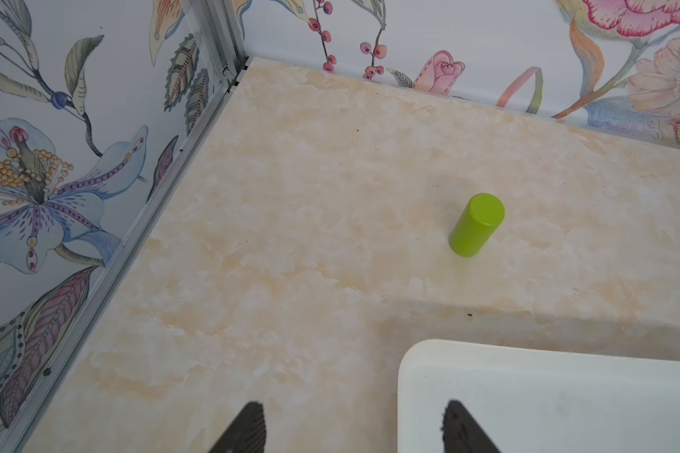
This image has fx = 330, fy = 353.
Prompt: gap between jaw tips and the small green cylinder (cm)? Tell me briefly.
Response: About 20.4 cm.

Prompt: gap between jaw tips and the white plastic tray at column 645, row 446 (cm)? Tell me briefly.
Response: About 27.8 cm.

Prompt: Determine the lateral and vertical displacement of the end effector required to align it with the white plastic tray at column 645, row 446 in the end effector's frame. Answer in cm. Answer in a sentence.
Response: It's 21.4 cm right and 15.3 cm down in the gripper's frame.

